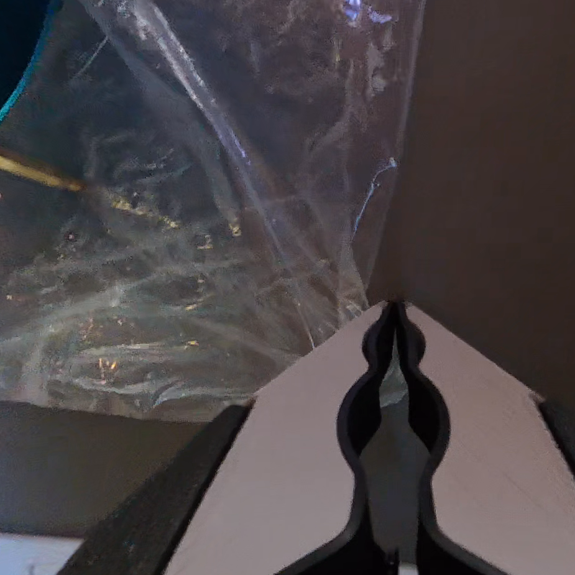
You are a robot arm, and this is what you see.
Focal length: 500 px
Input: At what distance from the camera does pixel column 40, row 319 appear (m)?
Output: Pixel column 40, row 319 sits about 0.199 m away.
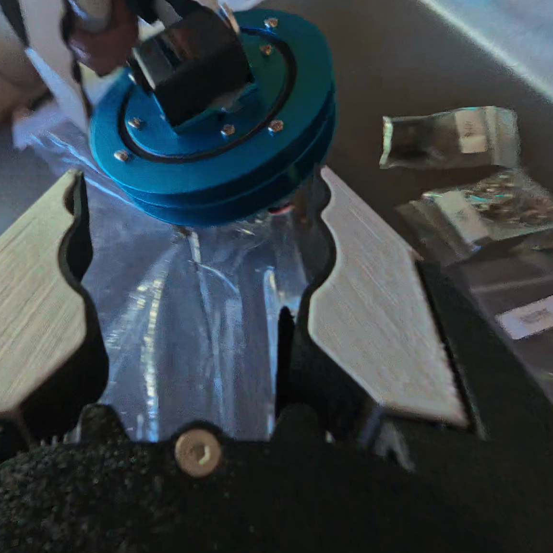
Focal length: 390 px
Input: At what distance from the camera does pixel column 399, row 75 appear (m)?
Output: Pixel column 399, row 75 sits about 0.242 m away.
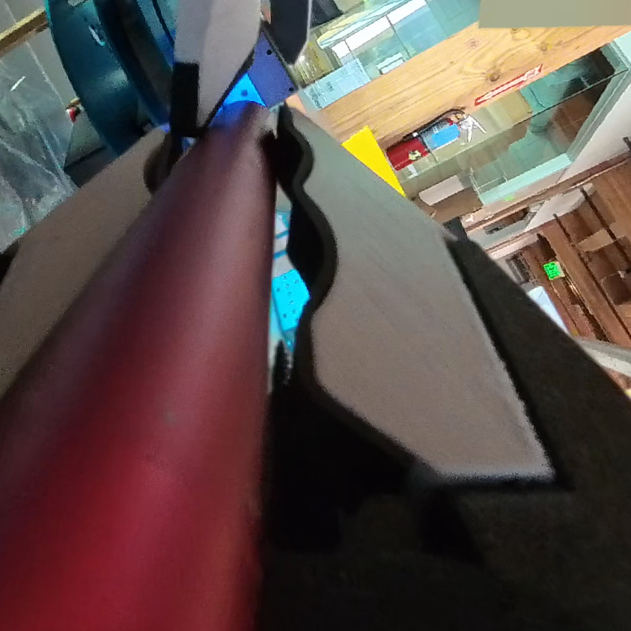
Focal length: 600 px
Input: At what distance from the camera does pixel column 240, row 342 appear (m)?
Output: Pixel column 240, row 342 sits about 0.070 m away.
